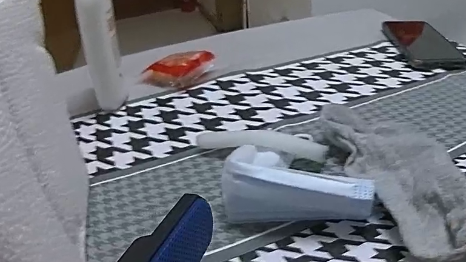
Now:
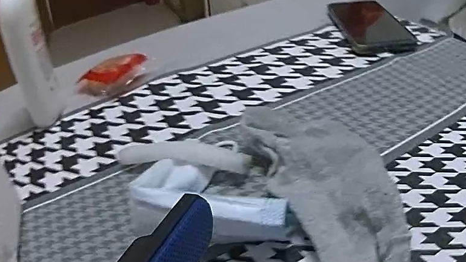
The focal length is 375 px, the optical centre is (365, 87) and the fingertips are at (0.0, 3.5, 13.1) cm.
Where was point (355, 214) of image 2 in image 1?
[428, 198]
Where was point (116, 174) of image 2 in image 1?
[192, 157]
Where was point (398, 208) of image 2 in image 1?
out of view
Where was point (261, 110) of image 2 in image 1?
[337, 107]
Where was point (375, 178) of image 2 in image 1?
[445, 168]
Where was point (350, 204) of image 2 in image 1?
[423, 189]
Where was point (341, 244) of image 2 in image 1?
[415, 222]
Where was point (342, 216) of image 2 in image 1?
[414, 200]
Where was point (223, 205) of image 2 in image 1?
[322, 181]
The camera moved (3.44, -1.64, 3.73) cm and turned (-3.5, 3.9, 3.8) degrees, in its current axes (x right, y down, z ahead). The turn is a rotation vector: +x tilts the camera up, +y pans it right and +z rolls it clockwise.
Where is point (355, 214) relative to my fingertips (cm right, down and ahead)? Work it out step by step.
In image 1: (428, 198)
Lens distortion: small
Corrected for the turn = (428, 198) rotated by (3.5, -3.9, -3.8) degrees = (408, 169)
Shift in x = 408 − 355 = 53 px
Pixels from centre = 408 − 365 = 43 px
Depth = (focal length × move right − pixels from centre × move ahead) / shift = (375 × 3.44 − 43 × 3.73) / 53 = (1290 − 160.39) / 53 = 1129.61 / 53 = 21.3 cm
Right of the camera ≈ -0.6 cm
Down from the camera ≈ 7.5 cm
From the fingertips = (right, down, depth) − fingertips = (-0.6, 7.5, 21.3) − (0.0, 3.5, 13.1) = (-0.6, 4.0, 8.2) cm
Between the fingers? no
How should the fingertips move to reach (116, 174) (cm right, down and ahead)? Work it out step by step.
In image 1: (192, 157)
Lens distortion: too large to triangulate
Depth ≈ 23.5 cm
Right of the camera ≈ -19.1 cm
Down from the camera ≈ 6.7 cm
From the fingertips = (right, down, depth) − fingertips = (-19.1, 6.7, 23.5) − (0.0, 3.5, 13.1) = (-19.1, 3.2, 10.4) cm
Between the fingers? no
